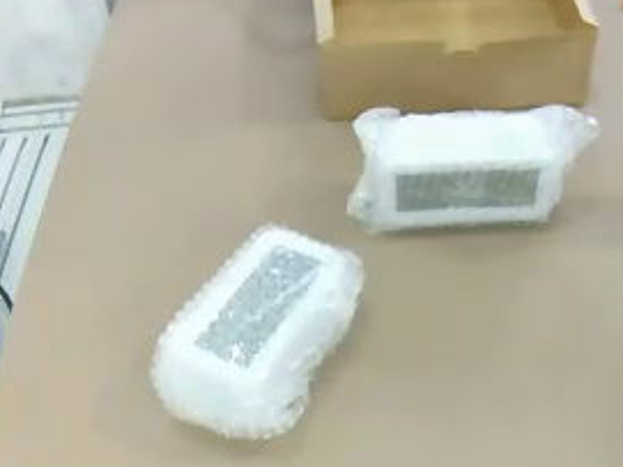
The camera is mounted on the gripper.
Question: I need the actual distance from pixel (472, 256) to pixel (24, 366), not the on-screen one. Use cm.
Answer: 35.5 centimetres

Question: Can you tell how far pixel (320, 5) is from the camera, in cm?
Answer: 72.2 centimetres

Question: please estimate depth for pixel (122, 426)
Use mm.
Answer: 571 millimetres

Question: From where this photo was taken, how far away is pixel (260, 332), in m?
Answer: 0.533 metres

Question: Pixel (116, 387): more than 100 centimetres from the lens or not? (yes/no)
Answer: no

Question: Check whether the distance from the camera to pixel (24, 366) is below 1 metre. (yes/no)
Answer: yes

